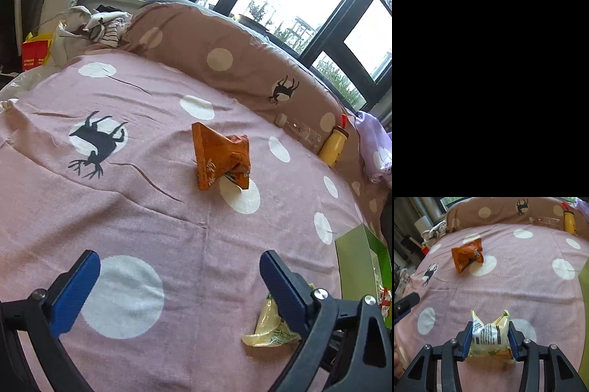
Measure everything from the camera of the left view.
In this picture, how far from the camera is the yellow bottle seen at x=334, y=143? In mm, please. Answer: 524 mm
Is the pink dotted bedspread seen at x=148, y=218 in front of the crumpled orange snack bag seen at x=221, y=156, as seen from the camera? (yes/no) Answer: yes
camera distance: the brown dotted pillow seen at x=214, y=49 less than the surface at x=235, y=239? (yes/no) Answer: no
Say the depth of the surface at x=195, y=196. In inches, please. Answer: 8.9 in
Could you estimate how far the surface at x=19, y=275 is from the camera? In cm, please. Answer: 9.7 cm
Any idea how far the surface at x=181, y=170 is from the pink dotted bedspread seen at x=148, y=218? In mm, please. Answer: 78 mm
